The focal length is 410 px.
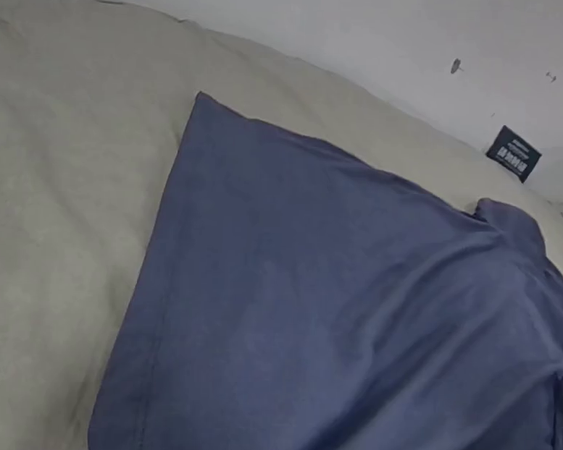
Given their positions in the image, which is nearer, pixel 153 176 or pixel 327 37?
pixel 153 176

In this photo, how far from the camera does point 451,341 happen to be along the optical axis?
0.335 metres

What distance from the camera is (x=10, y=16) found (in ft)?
1.933

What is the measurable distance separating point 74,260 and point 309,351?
16.1 cm

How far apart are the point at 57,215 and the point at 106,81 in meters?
0.266

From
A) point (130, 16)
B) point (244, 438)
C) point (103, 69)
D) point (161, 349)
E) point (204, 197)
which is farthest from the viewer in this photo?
point (130, 16)

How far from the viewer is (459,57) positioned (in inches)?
41.02

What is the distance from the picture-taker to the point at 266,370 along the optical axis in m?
0.232

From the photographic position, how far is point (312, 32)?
3.336 ft

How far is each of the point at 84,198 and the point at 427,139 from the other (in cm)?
79.7

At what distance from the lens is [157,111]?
1.430ft

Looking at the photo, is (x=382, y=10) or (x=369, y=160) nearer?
(x=369, y=160)

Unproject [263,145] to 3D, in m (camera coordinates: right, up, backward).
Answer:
(-0.016, 0.082, -0.432)

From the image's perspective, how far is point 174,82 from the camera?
527 millimetres

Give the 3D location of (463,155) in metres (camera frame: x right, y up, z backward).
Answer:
(0.444, 0.186, -0.969)

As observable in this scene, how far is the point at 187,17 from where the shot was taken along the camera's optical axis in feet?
3.202

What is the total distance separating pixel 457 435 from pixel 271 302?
172 millimetres

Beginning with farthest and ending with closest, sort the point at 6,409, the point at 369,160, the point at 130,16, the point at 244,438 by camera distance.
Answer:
1. the point at 130,16
2. the point at 369,160
3. the point at 244,438
4. the point at 6,409

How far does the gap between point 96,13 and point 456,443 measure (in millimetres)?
891

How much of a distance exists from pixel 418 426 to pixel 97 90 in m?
0.447

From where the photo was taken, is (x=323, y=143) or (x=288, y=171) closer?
(x=288, y=171)

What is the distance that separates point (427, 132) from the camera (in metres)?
0.968

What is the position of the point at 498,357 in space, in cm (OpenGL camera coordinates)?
(21.7, -10.9, -36.1)
